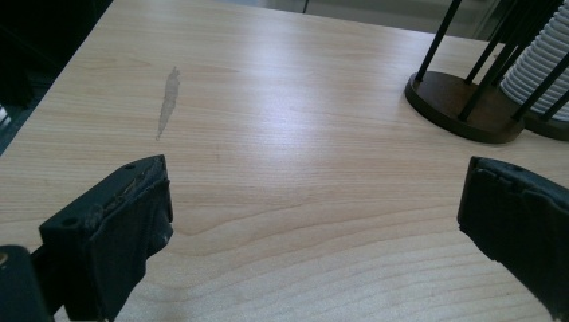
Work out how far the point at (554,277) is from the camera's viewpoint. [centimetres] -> around 6 centimetres
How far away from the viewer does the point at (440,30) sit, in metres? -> around 0.25 metres
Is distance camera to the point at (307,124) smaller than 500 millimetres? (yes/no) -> yes
